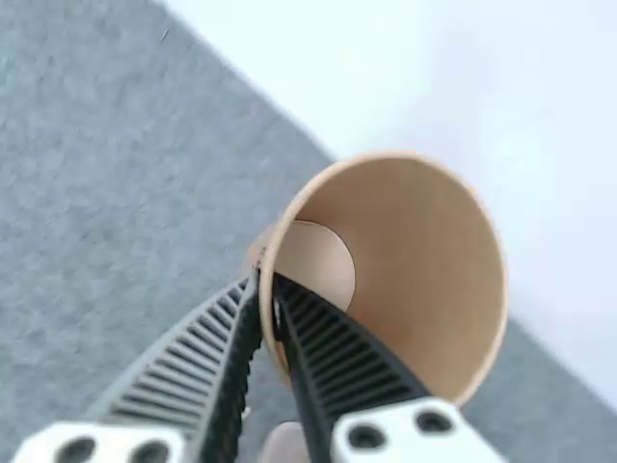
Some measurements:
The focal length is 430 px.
Question: Which lies at the greater depth: the surface at x=270, y=417 or the surface at x=443, y=424?
Answer: I think the surface at x=270, y=417.

Question: Is the surface at x=175, y=364 or the surface at x=161, y=132 the nearer one?
Answer: The nearer one is the surface at x=175, y=364.

Question: depth of the surface at x=191, y=253
In centimetres, please.
Answer: Approximately 34.0 centimeters.

Question: What's the range from the camera to the surface at x=306, y=23? In centimetres, please.
Answer: The surface at x=306, y=23 sits about 36.7 centimeters away.

Question: what is distance between the surface at x=443, y=424 and the surface at x=191, y=253
In centimetres, please.
Answer: Estimated: 28.8 centimeters.

